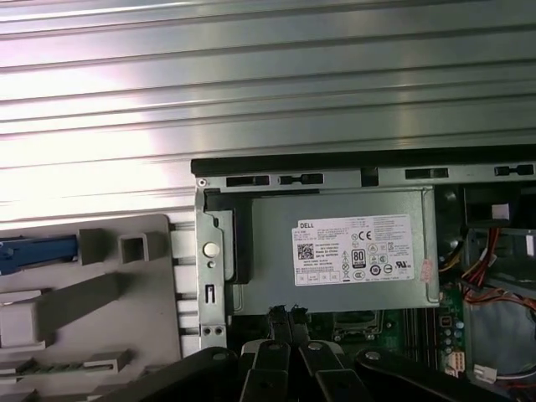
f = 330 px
From the lens, the grey holder at (20, 323) is about 230mm away.
The longest side of the power-supply box at (334, 251) is approximately 118mm.
From the image, the width of the power-supply box at (334, 251) is estimated at 76mm.
Along the camera's viewing axis, the disk at (33, 251) is 275mm out.
